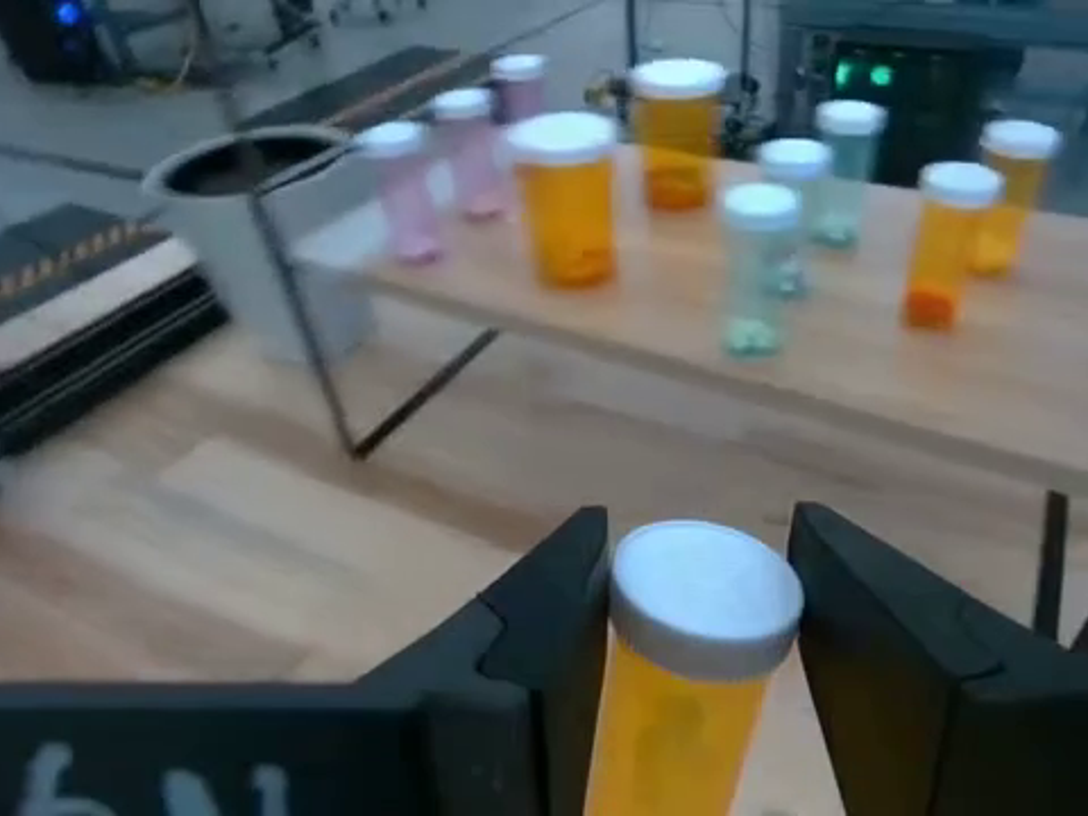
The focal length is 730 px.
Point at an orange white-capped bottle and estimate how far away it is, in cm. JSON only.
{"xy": [683, 658], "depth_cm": 9.0}
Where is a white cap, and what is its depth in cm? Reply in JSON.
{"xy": [701, 595], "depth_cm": 9.5}
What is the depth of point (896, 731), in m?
0.070
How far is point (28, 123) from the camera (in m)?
3.359
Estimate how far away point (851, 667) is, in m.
0.080
